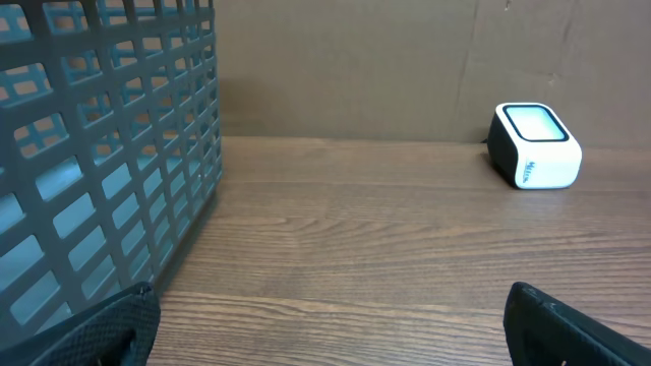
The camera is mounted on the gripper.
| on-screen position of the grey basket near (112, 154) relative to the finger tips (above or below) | Above |
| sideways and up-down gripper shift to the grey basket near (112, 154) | Left by 0.129 m, then up by 0.001 m |
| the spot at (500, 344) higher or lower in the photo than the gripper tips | Lower |
